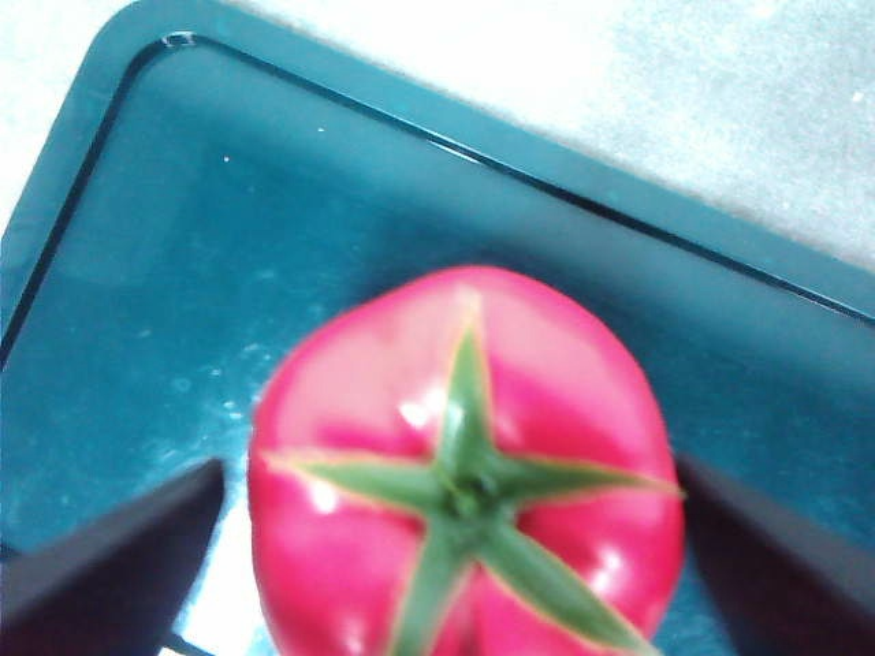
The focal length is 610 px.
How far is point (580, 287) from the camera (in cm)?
15.1
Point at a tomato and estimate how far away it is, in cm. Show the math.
Location: (462, 492)
Endpoints: (250, 461), (671, 461)
Size in the image = 671 - 250 = 421 px
Actual size ~ 6.5 cm
Depth = focal length * actual size / size in the image = 610 * 6.5 / 421 = 9.4 cm
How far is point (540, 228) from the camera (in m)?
0.152
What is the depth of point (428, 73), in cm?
15.7
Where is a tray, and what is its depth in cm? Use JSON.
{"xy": [238, 181], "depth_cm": 15.7}
